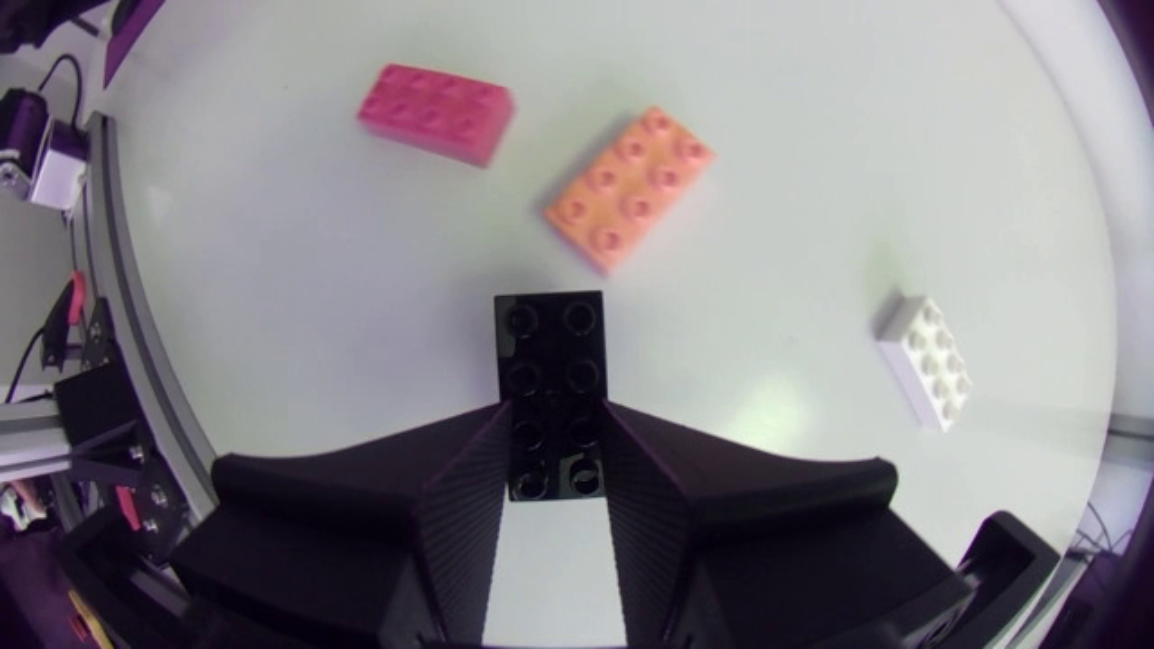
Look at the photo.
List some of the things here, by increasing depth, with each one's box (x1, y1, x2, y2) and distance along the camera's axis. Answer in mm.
- orange toy brick: [546, 108, 714, 272]; 142 mm
- pink toy brick: [357, 65, 514, 168]; 144 mm

